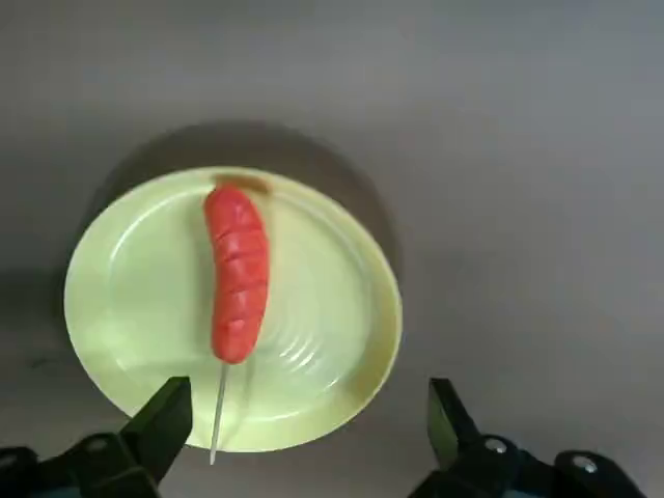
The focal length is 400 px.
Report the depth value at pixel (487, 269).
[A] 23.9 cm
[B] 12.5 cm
A

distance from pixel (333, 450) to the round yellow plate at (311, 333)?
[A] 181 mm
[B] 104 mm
B

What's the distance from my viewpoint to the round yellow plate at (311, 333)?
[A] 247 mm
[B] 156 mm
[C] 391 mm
A

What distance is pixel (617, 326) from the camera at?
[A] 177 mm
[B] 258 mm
B

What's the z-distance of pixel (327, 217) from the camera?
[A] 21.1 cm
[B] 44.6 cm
A

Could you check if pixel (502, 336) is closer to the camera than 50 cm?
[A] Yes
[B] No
A

